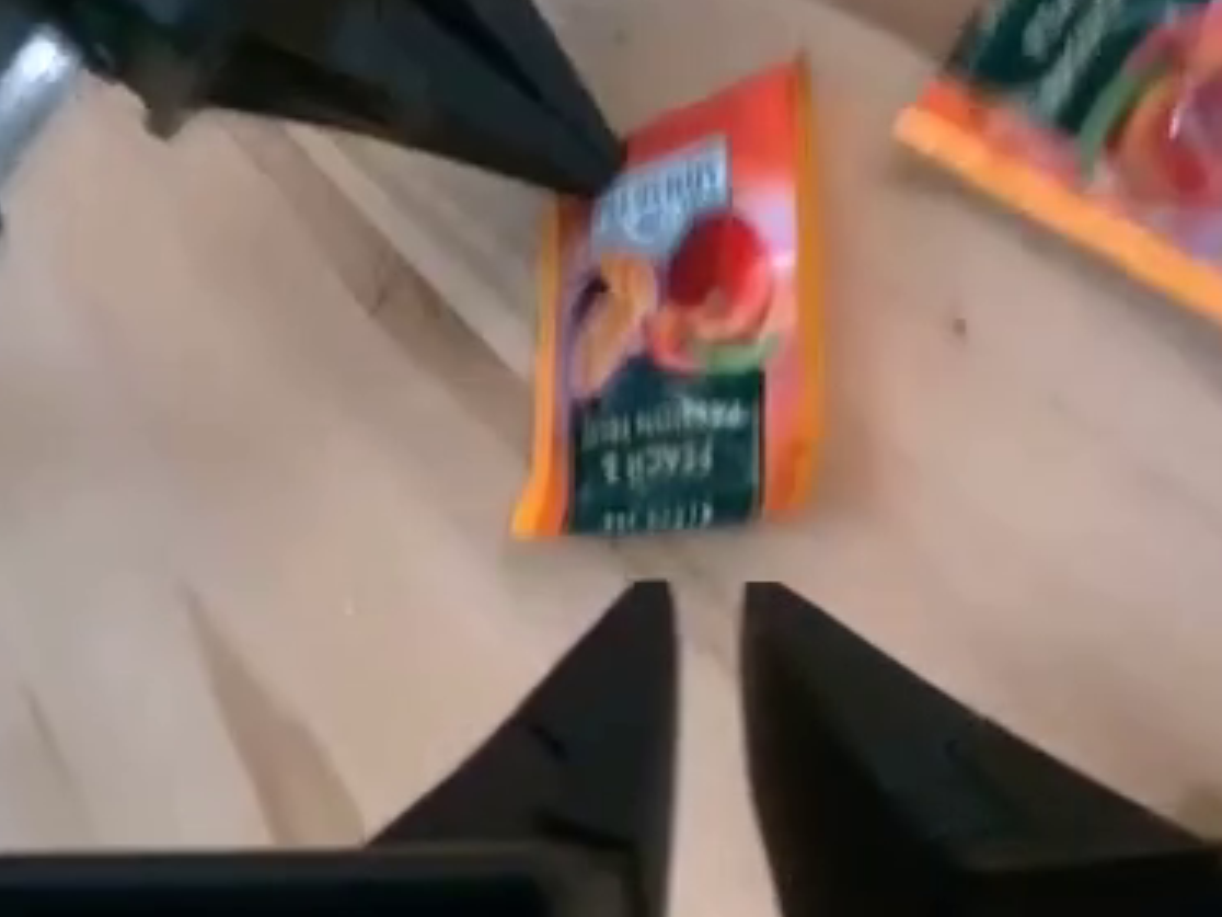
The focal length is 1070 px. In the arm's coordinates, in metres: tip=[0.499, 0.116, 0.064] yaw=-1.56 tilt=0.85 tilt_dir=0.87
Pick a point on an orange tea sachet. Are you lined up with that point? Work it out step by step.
Orange tea sachet: pixel (678, 327)
Where the gripper would land if lowered straight down: (970, 614)
Error right in the picture ≈ -0.050 m
Error up in the picture ≈ 0.051 m
Picture right, in the arm's axes = (cos(yaw), sin(yaw)) = (cos(-1.56), sin(-1.56)) = (0.011, -1.000)
Picture up, in the arm's axes = (-sin(yaw), cos(yaw)) = (1.000, 0.011)
Move = error right × picture right + error up × picture up = -0.050 × (0.011, -1.000) + 0.051 × (1.000, 0.011) = (0.050, 0.051) m
Target = tip + move = (0.499, 0.116) + (0.050, 0.051) = (0.549, 0.167) m
Length of the move = √(0.050² + 0.051²) = 0.071 m
Lined up (within 0.02 m)? 0.071 ≥ 0.02, so no
